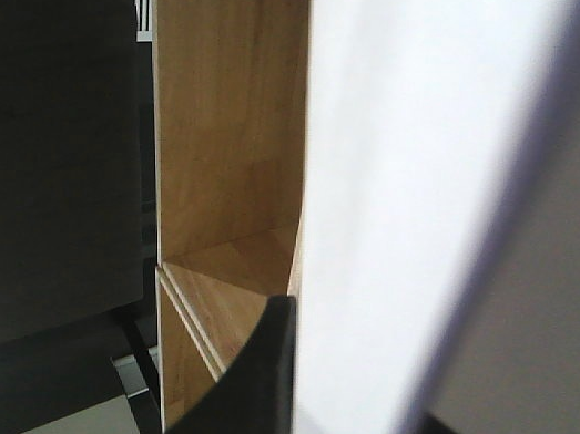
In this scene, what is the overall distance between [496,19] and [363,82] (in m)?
0.018

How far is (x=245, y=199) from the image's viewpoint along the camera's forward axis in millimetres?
765

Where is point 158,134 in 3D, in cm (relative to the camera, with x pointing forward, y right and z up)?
(62.8, -15.0, 9.5)

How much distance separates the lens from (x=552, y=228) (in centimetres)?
20.1

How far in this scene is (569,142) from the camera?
16.5cm

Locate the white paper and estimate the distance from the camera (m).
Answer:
[420, 171], 0.050 m

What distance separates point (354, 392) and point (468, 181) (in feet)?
0.116

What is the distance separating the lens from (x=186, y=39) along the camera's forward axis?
1.873 ft

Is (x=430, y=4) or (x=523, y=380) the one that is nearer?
(x=430, y=4)

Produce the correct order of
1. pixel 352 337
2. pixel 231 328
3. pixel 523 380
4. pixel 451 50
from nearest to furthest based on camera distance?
pixel 451 50, pixel 352 337, pixel 523 380, pixel 231 328

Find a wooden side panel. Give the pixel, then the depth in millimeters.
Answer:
(227,115), 649 millimeters

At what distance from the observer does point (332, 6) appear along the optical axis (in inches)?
2.38

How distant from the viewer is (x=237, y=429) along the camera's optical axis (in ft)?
0.238

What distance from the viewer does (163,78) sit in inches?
23.46

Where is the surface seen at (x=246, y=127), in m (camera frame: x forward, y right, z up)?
(0.670, -0.053, 0.110)

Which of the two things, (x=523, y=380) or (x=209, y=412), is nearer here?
(x=209, y=412)

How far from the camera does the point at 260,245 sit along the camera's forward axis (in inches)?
30.44

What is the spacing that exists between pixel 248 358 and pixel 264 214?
703mm

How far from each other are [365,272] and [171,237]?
26.89 inches
